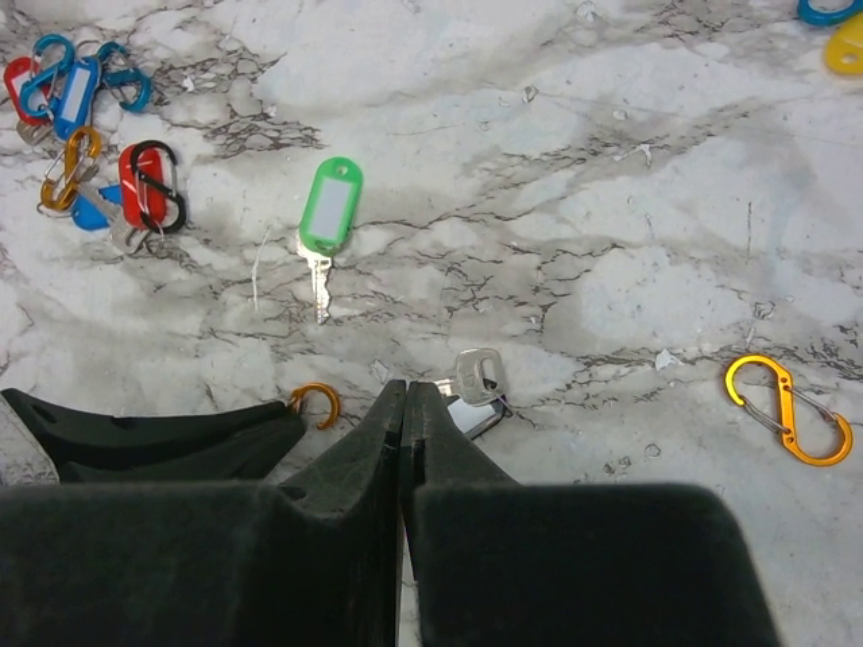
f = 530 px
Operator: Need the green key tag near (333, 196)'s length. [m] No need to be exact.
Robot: It comes to about 0.05m.
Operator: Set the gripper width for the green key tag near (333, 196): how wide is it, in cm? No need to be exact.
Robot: Approximately 2cm.
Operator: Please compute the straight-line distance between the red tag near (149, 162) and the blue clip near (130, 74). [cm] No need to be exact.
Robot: It comes to 5cm.
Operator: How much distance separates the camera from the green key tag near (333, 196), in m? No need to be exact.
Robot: 0.25m or so.
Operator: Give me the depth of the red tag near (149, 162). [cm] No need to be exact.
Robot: Estimated at 28cm.
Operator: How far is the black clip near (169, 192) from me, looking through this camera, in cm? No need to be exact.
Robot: Approximately 27cm.
